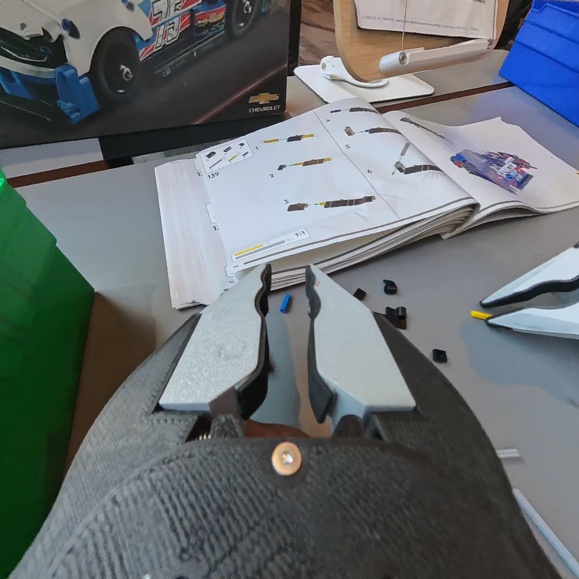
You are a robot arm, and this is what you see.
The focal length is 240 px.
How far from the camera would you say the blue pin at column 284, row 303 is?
18.9 cm, roughly.
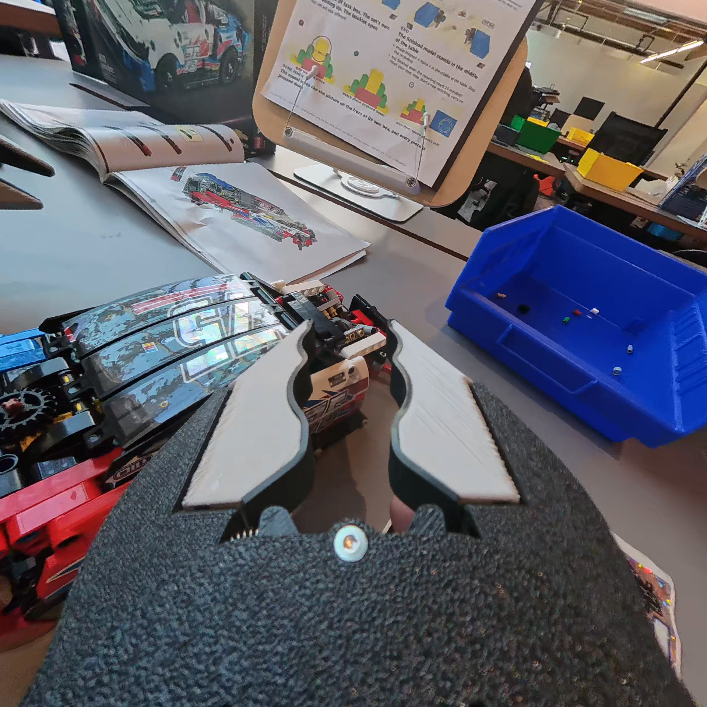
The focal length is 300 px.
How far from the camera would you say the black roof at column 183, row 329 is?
14.0 cm, roughly.
